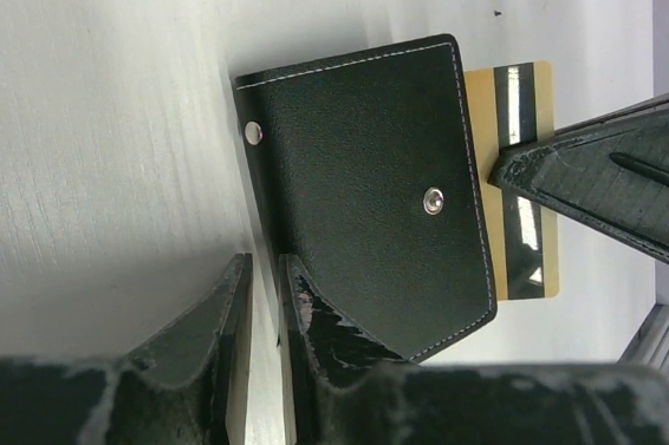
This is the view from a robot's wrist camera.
Is the tool tip left of the tan card at column 486, row 131? Yes or no?
yes
Measured only along the gripper's pointing direction, how far away from the fingertips is the tan card at column 486, row 131?
Estimated 4.8 cm.
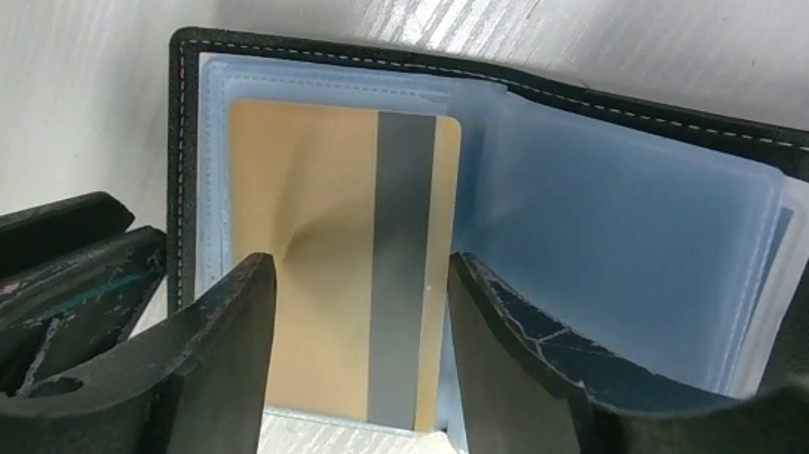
Is the tool tip left of the card holder at column 616, row 227? Yes or no?
yes
Measured only along the gripper's pointing direction, how far away from the fingertips is the tan card at column 312, row 220?
Estimated 1.1 cm.
